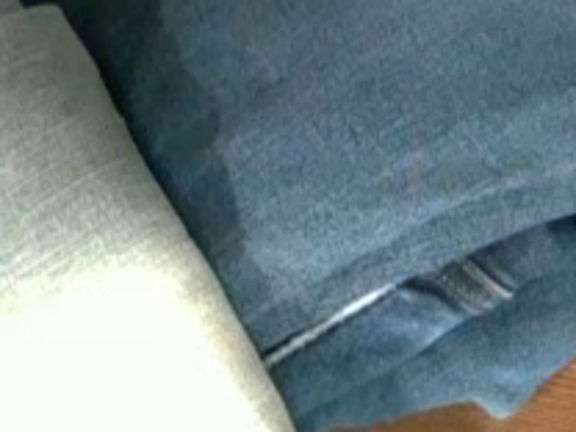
The distance from the camera to pixel (239, 361) is 25.7 cm.
The distance from the camera to pixel (386, 26) is 27.3 cm.
Pixel (330, 366) appears at a camera distance of 27.7 cm.
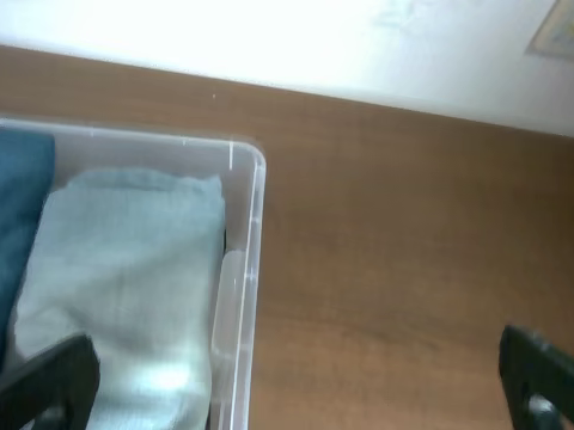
The distance from the camera to pixel (17, 185) is 30.3 cm.
The distance from the camera to pixel (236, 176) is 37.0 cm.
Pixel (8, 284) appears at a camera distance of 26.8 cm.
